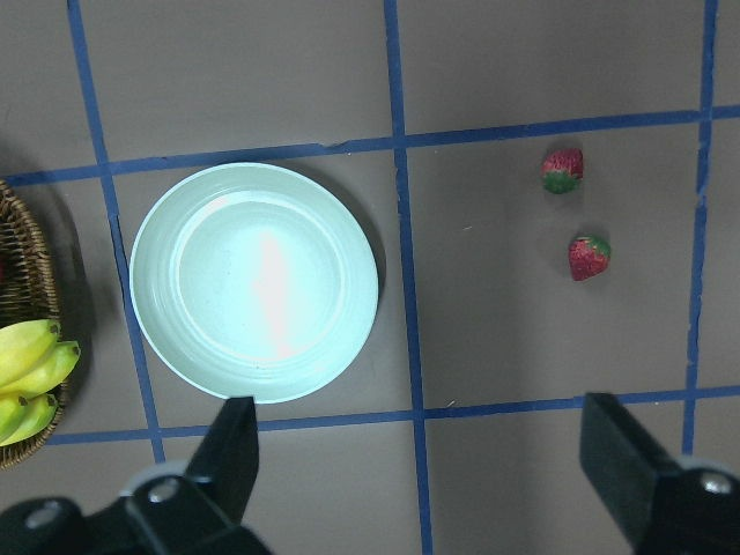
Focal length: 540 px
Guess how far the surface at (45, 401) is from the lens. (in millimetres) Answer in a sentence. In camera coordinates, the surface at (45, 401) has a depth of 419 mm.
Guess how far the surface at (698, 421) is from the lens. (in millimetres) Answer in a sentence. In camera coordinates, the surface at (698, 421) has a depth of 479 mm.
Guess how far the surface at (613, 142) is from the lens. (in millimetres) Answer in a sentence. In camera coordinates, the surface at (613, 142) has a depth of 424 mm.
Guess how far the surface at (498, 105) is from the lens. (in millimetres) Answer in a sentence. In camera coordinates, the surface at (498, 105) has a depth of 419 mm.
Guess how far the surface at (19, 496) is from the lens. (in millimetres) Answer in a sentence. In camera coordinates, the surface at (19, 496) has a depth of 506 mm.
Guess how far the surface at (199, 189) is from the lens. (in millimetres) Answer in a sentence. In camera coordinates, the surface at (199, 189) has a depth of 419 mm.
Along the viewing direction, how far away is the surface at (294, 167) (millimetres)? Answer in a sentence. The estimated depth of the surface at (294, 167) from the camera is 431 mm.
